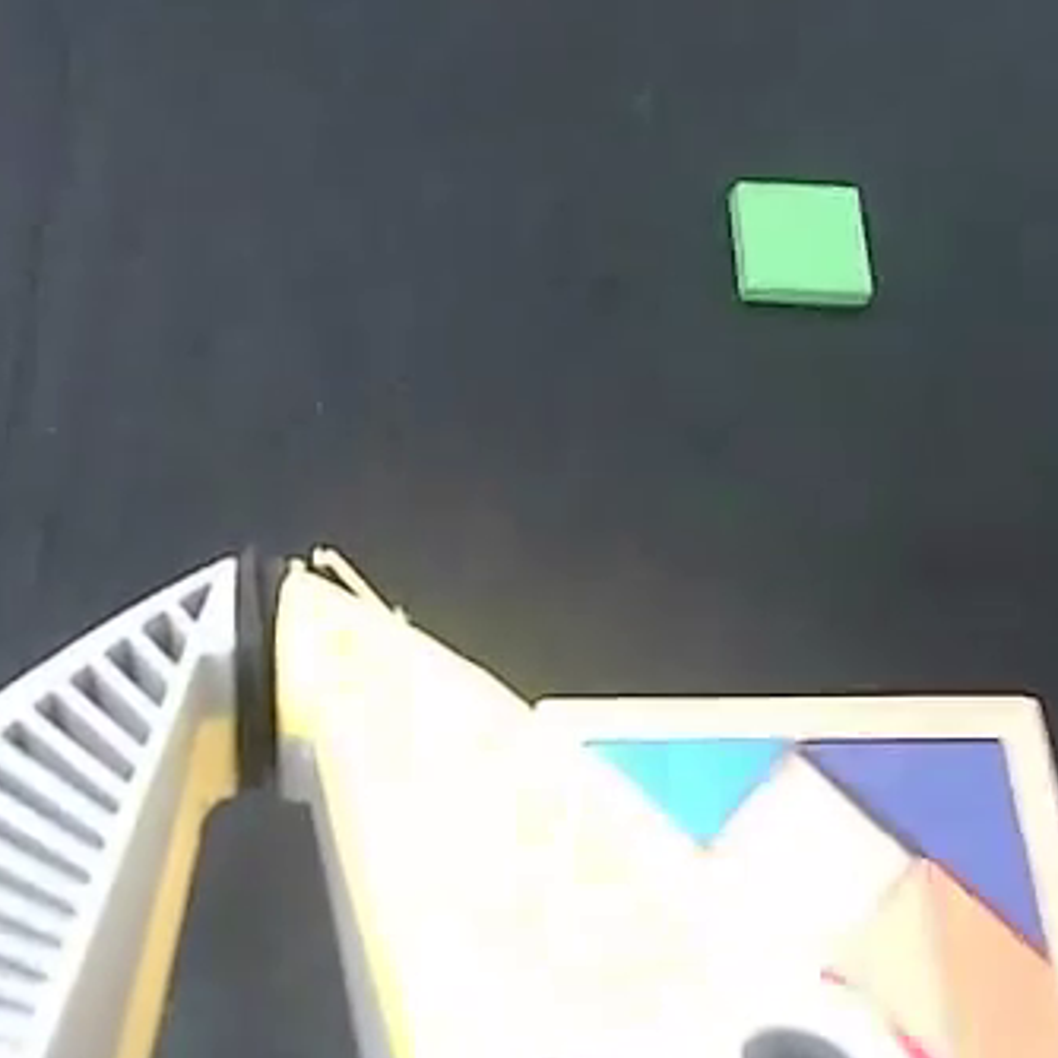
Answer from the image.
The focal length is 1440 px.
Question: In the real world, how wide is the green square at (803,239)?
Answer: 1.5 inches or so.

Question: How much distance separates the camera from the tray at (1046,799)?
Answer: 13.8 inches or so.

